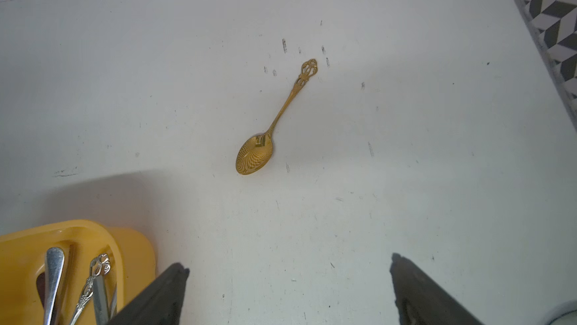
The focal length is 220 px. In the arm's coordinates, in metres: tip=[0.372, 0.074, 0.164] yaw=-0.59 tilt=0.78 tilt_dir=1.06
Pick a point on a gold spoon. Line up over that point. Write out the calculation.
Gold spoon: at (255, 152)
Going straight down, the gripper lands at: (285, 239)
Gap right in the picture ≈ -0.035 m
Gap up in the picture ≈ 0.088 m
Picture right, in the arm's axes = (cos(yaw), sin(yaw)) = (cos(-0.59), sin(-0.59)) = (0.831, -0.556)
Picture up, in the arm's axes = (-sin(yaw), cos(yaw)) = (0.556, 0.831)
Move = gap right * picture right + gap up * picture up = -0.035 * (0.831, -0.556) + 0.088 * (0.556, 0.831) = (0.020, 0.093) m
Target = tip + move = (0.372, 0.074) + (0.020, 0.093) = (0.392, 0.167) m
Length of the move = sqrt(0.020^2 + 0.093^2) = 0.095 m
Lined up already (within 0.02 m)? 0.095 >= 0.02, so no
